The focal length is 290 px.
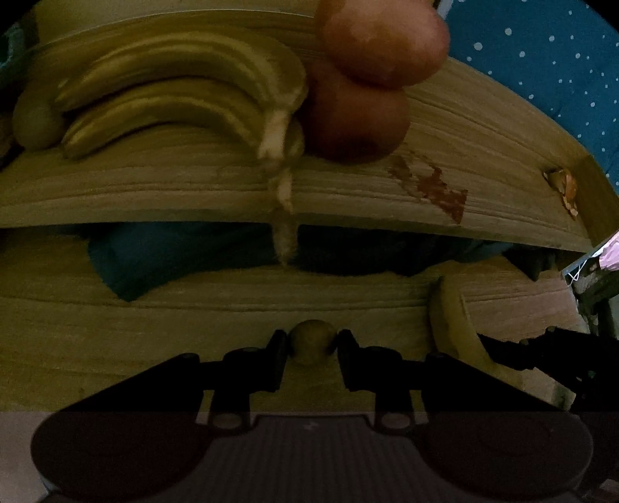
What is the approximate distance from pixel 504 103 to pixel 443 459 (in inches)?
10.61

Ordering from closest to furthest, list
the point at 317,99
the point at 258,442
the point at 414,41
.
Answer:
the point at 258,442, the point at 414,41, the point at 317,99

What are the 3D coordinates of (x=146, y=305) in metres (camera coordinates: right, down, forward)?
(-0.106, 0.025, 0.161)

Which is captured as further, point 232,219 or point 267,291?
point 267,291

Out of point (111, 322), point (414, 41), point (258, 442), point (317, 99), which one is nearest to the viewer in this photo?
point (258, 442)

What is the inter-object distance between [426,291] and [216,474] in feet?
0.68

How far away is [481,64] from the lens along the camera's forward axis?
15.6 cm

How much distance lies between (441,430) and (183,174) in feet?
0.49

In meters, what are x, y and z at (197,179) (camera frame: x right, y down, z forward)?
(-0.058, -0.045, 0.133)

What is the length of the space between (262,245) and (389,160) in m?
0.10

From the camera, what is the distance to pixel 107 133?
118mm

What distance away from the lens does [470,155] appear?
0.20 m

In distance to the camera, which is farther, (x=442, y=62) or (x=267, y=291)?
(x=267, y=291)

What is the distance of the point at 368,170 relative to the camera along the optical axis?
16.3cm

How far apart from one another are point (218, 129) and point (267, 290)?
0.10 metres

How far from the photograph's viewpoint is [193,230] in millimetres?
138

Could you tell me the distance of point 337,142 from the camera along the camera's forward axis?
0.449 ft

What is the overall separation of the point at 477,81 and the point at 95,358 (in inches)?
13.40

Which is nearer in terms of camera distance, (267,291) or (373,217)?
(373,217)

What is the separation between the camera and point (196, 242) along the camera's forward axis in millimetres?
141

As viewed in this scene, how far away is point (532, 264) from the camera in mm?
247

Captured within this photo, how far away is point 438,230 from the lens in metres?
0.17

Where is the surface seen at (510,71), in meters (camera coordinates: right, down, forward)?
(0.169, -0.167, 0.155)
